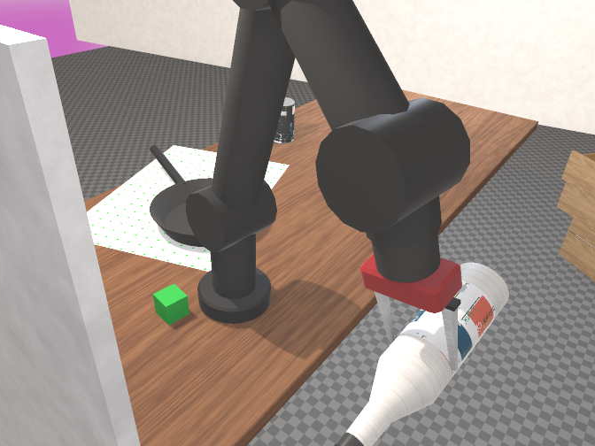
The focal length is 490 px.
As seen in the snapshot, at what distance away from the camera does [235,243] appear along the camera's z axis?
75.6 cm

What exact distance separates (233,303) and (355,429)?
1.144 feet

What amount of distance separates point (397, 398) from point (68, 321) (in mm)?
349

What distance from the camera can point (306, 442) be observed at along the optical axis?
1.58m

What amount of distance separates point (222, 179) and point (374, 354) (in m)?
1.41

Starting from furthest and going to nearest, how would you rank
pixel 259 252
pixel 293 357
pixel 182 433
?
pixel 259 252, pixel 293 357, pixel 182 433

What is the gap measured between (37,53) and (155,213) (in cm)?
80.7

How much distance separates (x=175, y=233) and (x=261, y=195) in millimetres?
289

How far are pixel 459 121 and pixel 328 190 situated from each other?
0.13m

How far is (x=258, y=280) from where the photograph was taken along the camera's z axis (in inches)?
33.89

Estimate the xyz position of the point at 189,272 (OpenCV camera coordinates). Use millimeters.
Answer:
(-205, 94, 926)

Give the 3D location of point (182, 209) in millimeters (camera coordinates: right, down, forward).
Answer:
(-262, -31, 1106)

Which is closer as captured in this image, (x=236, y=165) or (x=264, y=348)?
(x=236, y=165)

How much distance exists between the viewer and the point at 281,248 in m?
1.00

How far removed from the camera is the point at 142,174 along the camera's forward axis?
1247 mm

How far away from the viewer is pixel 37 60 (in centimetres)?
25.0

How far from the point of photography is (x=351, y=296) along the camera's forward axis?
887 millimetres

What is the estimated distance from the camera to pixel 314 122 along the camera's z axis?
159.3 centimetres

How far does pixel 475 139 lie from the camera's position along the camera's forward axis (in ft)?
5.00

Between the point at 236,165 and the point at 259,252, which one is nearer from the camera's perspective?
the point at 236,165

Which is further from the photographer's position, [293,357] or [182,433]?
[293,357]

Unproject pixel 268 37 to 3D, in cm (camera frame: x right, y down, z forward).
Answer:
(-3.1, -20.2, 53.2)

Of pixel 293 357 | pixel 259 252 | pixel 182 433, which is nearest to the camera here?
pixel 182 433
